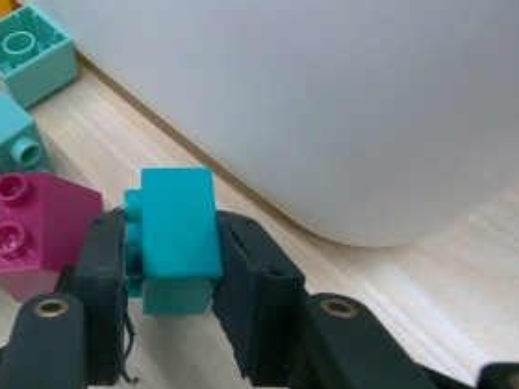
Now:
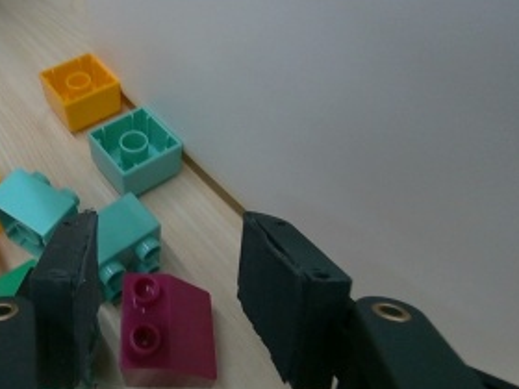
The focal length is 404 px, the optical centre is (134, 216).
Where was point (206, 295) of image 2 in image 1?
[98, 196]
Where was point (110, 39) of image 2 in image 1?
out of view
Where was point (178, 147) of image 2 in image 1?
[67, 42]
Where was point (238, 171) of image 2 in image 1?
[124, 56]
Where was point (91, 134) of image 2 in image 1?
out of view
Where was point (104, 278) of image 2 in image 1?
out of view
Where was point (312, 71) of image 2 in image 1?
out of view
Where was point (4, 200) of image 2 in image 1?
out of view
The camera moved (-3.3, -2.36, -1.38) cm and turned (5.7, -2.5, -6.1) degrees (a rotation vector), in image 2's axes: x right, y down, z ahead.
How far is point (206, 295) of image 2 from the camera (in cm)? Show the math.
Match in image 1: (98, 196)
Lens distortion: small
With the camera's turn undone = (98, 196) rotated by (-5.7, 2.5, 6.1) degrees = (116, 233)
Shift in x = 116 - 206 = -90 px
Pixels from centre = 116 - 134 = -18 px
Depth = (focal length * move right - pixels from centre * move ahead) / shift = (404 * (-3.3) - (-18) * (-1.38)) / (-90) = (-1333.2 - 24.84) / (-90) = -1358.04 / (-90) = 15.1 cm
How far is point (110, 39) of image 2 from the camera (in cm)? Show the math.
Match in image 1: out of view, so can't triangulate
Depth ~ 19.5 cm
